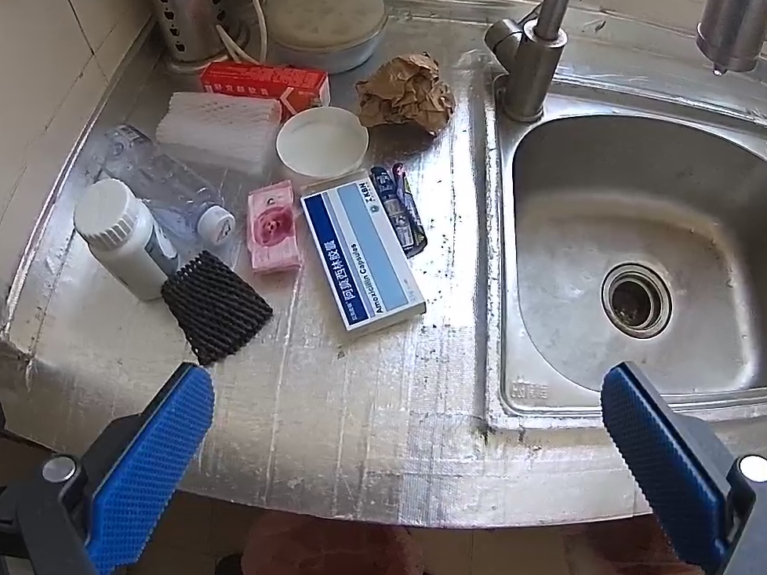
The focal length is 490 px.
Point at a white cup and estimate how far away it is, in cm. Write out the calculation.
Pixel: (324, 143)
Opposite edges: (279, 160), (367, 128)
Apparent span = √((367 - 279)² + (160 - 128)²) = 94 px
Physical span ≈ 9.0 cm
Distance from the camera = focal length × physical span / apparent span = 490 × 9.0 / 94 = 46.9 cm
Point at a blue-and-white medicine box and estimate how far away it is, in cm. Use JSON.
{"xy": [361, 255], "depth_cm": 39.1}
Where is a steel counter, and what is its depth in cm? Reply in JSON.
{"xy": [332, 420], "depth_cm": 34.7}
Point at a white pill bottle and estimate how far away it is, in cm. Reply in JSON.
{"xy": [120, 235], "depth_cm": 30.8}
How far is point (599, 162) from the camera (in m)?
0.601
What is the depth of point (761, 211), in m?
0.548
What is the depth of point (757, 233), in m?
0.566
